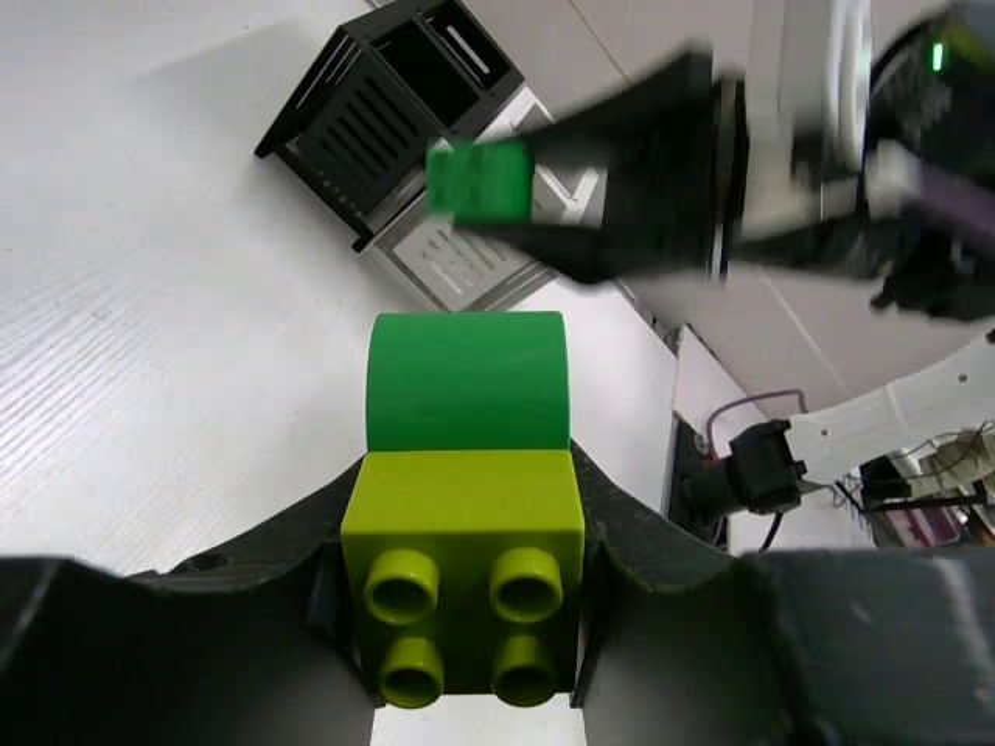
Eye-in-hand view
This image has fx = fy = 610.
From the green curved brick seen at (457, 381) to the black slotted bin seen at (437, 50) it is 44.5 centimeters.
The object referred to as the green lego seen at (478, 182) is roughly 5.1 centimeters long.
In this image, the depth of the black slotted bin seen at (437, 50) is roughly 45.9 centimeters.
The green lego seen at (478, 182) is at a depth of 28.1 centimeters.
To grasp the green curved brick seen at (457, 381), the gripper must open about 3.1 centimeters.
